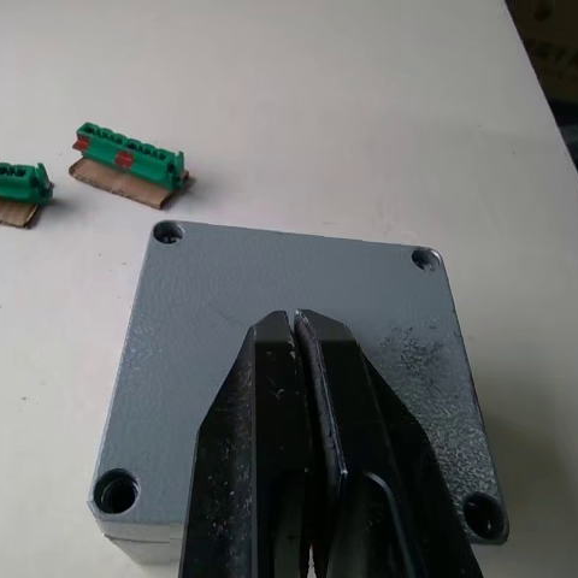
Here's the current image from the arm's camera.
- Set the gripper width for the green connector strip @ (157, 165): how wide is it?
- 1.5 cm
- What's the physical length of the green connector strip @ (157, 165)?
- 5.0 cm
